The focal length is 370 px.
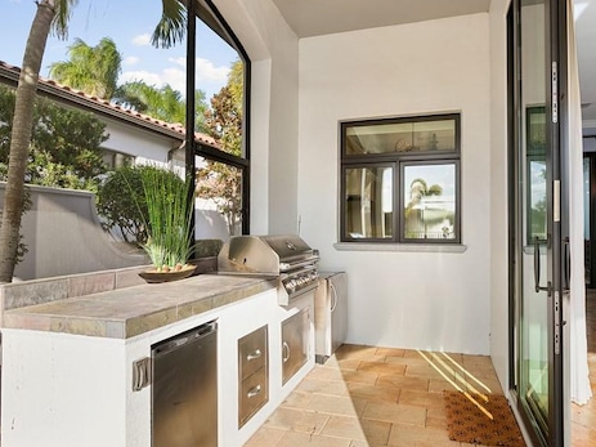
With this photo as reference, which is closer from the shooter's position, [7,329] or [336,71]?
[7,329]

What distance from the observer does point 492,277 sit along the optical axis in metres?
3.33

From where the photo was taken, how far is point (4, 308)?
5.34ft

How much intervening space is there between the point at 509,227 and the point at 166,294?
92.7 inches

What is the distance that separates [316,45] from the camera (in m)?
4.29

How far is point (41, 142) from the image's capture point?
1.88m

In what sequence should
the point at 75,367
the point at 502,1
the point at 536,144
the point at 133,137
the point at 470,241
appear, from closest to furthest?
the point at 75,367 < the point at 536,144 < the point at 133,137 < the point at 502,1 < the point at 470,241

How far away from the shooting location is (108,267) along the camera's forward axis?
219 centimetres

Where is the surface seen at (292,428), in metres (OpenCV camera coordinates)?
(-0.02, 1.30, 2.31)

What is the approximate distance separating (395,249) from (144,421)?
293cm

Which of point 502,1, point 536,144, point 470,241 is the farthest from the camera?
point 470,241

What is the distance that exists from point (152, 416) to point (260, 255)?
136 cm

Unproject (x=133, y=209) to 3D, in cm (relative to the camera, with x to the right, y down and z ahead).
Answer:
(-100, -8, 235)

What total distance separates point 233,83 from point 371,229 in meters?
2.08

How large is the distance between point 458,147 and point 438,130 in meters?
0.31

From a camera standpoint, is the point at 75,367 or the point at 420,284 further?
the point at 420,284

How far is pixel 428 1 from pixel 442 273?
2.68 metres

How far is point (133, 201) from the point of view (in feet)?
7.70

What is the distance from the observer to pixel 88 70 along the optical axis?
6.99 feet

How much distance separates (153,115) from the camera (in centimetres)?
259

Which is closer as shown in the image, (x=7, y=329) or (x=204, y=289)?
(x=7, y=329)

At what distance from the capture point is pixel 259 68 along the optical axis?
378 cm

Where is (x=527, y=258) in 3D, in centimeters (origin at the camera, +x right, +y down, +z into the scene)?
(146, 22, 220)
